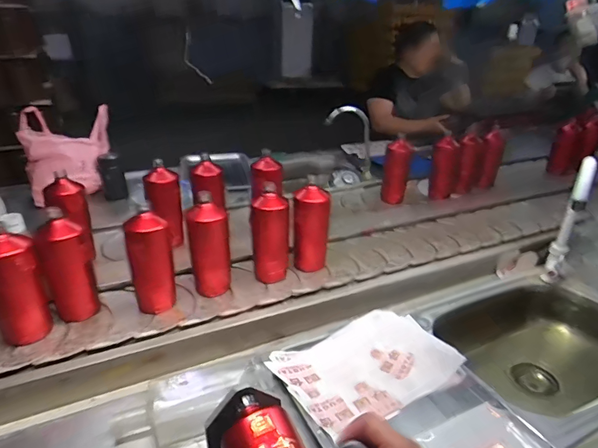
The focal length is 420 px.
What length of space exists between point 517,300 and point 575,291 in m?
0.124

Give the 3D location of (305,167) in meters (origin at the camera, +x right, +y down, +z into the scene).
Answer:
(0.028, -0.237, 1.754)

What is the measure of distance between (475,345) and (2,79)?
2.085 m

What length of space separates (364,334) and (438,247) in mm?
404

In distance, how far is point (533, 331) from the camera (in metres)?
0.934

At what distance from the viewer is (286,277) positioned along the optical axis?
908 millimetres

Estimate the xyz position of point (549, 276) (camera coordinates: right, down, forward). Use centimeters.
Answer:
(60.1, 12.7, 99.5)

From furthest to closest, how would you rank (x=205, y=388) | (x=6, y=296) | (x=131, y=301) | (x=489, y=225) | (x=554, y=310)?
1. (x=489, y=225)
2. (x=554, y=310)
3. (x=131, y=301)
4. (x=6, y=296)
5. (x=205, y=388)

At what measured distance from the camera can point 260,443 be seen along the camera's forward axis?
0.426m

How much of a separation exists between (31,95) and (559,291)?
2.184 metres

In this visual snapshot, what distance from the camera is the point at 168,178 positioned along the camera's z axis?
0.969 meters

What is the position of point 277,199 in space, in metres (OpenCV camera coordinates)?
(-0.044, -0.049, 0.832)

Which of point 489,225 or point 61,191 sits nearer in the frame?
point 61,191

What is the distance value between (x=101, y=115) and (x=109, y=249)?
53.0 centimetres

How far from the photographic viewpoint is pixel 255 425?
0.442 meters

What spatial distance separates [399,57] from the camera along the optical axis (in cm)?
199.4

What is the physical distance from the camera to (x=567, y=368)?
902mm

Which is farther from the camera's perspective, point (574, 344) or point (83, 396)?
point (574, 344)

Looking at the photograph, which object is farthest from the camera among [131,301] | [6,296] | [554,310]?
[554,310]

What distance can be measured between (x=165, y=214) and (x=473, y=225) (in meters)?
0.835

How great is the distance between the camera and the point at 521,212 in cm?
124.5

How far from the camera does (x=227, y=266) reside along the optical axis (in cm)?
84.2

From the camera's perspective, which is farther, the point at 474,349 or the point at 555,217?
the point at 555,217
